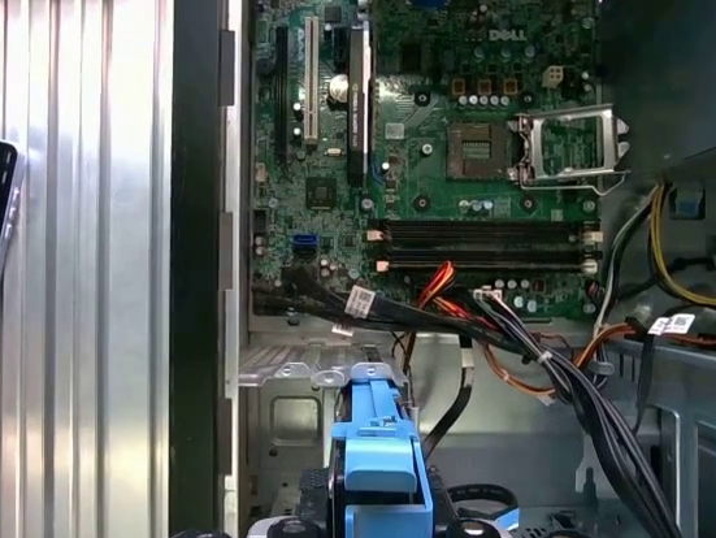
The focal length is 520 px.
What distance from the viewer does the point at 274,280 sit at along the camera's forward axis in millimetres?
356

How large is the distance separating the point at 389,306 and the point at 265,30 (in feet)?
0.726

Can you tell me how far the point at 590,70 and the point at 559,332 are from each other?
0.187 meters

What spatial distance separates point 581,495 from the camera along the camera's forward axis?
0.381 metres

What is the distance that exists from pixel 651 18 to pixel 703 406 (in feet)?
0.752

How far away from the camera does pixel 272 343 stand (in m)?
0.365

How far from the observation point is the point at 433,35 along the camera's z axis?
370 mm

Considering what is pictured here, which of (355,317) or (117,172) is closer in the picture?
(355,317)

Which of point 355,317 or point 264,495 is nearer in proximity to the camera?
point 355,317

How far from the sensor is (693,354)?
26.4 cm

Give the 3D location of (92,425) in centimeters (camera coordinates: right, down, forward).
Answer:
(-19.7, 11.6, 37.2)

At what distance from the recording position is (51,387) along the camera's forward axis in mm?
372

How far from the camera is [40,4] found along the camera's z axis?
377mm

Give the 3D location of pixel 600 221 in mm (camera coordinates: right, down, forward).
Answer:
(176, -34, 380)

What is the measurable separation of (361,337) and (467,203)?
4.72 inches

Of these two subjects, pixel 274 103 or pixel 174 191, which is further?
pixel 274 103

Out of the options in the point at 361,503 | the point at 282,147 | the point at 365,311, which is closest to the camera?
the point at 361,503

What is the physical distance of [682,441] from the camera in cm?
27.8

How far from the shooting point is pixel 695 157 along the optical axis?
0.936 ft

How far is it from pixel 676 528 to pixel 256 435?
0.256 m

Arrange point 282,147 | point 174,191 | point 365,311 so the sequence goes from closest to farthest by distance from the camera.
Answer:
1. point 174,191
2. point 365,311
3. point 282,147

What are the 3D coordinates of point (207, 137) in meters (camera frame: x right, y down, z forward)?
(-0.060, -0.053, 0.205)

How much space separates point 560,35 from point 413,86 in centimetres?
11.0
